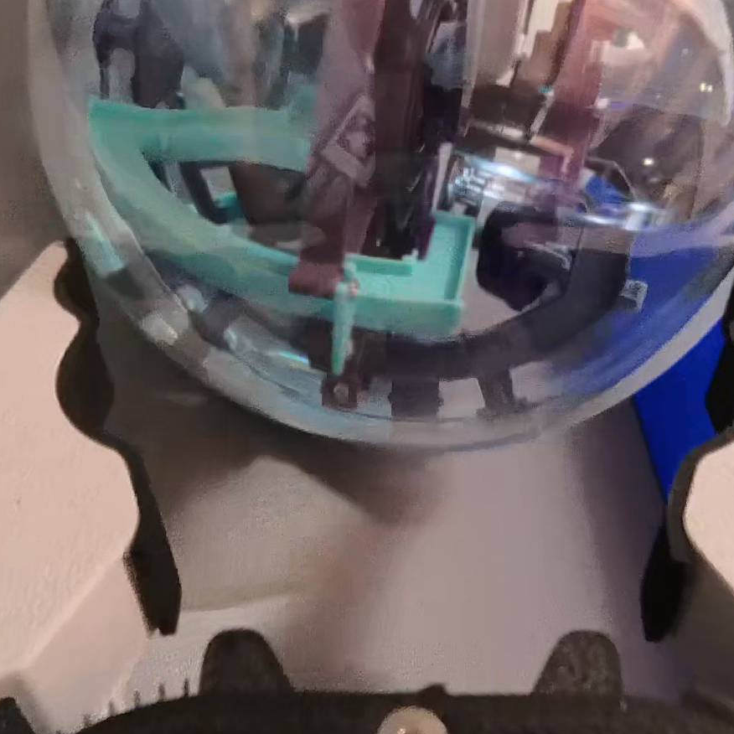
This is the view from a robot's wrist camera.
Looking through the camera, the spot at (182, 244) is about 11.1 cm away.
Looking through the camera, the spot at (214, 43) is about 10.2 cm away.
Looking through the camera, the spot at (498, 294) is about 11.2 cm away.
